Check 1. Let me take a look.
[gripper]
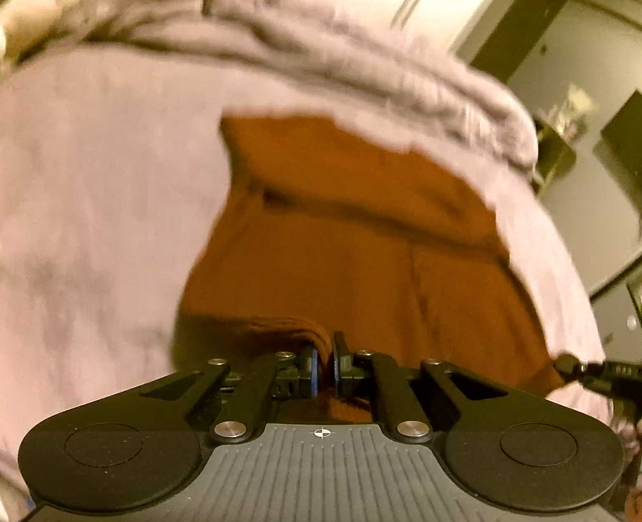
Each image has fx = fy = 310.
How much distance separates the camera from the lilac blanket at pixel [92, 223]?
0.230 metres from the camera.

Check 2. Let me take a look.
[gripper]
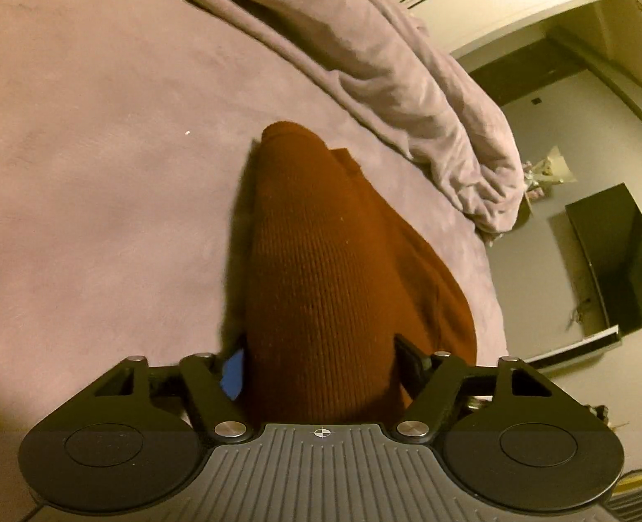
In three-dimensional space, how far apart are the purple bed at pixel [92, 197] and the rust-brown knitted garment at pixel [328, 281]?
Roughly 0.118 metres.

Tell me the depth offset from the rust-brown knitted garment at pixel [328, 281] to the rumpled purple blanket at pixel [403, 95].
Close to 0.241 metres.

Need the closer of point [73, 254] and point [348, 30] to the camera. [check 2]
That would be point [73, 254].

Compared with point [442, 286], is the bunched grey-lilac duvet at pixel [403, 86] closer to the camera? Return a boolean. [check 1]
false

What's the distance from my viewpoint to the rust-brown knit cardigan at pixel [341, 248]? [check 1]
The rust-brown knit cardigan at pixel [341, 248] sits about 0.322 metres away.

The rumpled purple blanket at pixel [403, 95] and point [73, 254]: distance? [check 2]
Straight line: 0.413 metres.

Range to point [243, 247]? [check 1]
0.277 metres or so.

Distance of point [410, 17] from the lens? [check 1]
1.641 metres, roughly.

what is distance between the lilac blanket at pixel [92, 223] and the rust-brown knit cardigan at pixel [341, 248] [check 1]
Close to 0.255 metres.

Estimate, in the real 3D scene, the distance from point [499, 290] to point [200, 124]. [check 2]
Somewhere around 2.110 metres.

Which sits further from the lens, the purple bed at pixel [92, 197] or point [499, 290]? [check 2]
It would be point [499, 290].

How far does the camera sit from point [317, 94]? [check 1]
Estimated at 0.579 metres.

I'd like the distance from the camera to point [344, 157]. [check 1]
I'd say 0.440 metres.

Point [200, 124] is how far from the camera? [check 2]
Approximately 0.177 metres.

